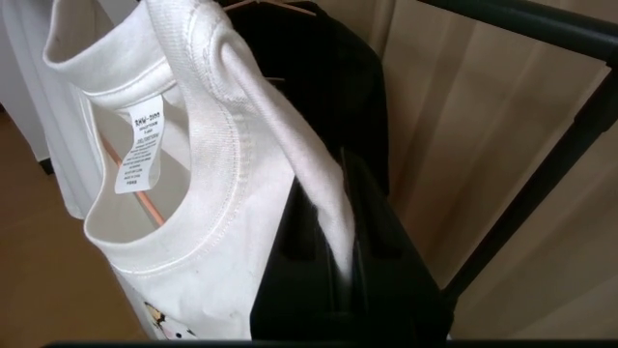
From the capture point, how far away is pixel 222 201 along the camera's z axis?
14.4 cm

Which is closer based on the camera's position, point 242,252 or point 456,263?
point 242,252

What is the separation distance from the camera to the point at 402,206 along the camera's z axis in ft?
3.348

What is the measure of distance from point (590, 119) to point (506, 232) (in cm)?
13.4

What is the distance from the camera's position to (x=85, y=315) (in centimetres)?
108.5

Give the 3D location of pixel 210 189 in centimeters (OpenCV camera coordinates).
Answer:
(-4.5, 0.8, 14.4)

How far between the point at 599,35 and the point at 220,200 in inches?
10.40

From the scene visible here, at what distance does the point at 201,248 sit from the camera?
15.6cm

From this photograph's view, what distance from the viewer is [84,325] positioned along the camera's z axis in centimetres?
106.1

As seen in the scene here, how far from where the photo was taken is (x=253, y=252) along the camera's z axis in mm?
147

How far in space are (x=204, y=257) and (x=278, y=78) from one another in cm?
48.0

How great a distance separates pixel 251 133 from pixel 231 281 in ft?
0.254

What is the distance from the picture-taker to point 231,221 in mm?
146

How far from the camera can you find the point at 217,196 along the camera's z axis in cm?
14.4

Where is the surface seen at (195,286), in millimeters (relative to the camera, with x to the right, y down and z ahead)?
(-60, 61, 167)

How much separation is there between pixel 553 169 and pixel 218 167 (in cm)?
27.7

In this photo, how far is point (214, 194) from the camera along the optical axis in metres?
0.144

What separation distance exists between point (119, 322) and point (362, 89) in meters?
1.138

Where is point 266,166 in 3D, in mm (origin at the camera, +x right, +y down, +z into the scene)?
(-17, -2, 135)
